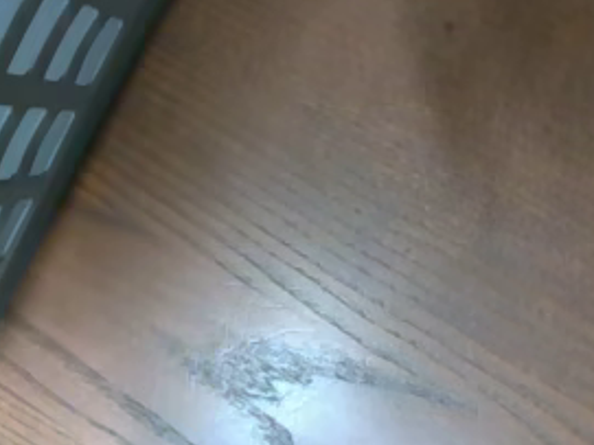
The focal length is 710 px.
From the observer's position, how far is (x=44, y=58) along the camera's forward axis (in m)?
0.213

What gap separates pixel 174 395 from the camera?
302 millimetres

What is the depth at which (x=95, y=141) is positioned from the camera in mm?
302

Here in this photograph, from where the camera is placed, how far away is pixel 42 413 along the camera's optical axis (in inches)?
12.45

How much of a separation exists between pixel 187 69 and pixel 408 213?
0.108 metres

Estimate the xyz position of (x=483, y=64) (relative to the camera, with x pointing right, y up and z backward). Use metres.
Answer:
(0.070, 0.060, -0.269)

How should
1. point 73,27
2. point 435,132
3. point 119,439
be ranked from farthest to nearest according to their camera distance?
point 119,439
point 435,132
point 73,27

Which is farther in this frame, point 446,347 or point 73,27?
point 446,347

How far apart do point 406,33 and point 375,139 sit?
4.2cm

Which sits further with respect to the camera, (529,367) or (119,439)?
(119,439)

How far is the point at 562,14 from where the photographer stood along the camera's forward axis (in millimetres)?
263

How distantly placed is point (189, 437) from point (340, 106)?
0.499 feet

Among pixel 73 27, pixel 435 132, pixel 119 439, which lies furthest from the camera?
pixel 119 439

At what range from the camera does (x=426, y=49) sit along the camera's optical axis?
10.76 inches

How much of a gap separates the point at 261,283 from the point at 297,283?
0.015 m

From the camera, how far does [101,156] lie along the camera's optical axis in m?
0.303

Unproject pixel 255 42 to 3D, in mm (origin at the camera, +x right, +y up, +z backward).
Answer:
(-17, 73, -287)

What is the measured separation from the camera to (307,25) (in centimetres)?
28.2

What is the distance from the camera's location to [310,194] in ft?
0.937

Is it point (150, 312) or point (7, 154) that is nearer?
point (7, 154)

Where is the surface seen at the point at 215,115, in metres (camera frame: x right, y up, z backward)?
(-0.033, 0.044, -0.292)

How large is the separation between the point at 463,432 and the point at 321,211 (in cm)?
10.3

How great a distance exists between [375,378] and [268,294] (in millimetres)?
54
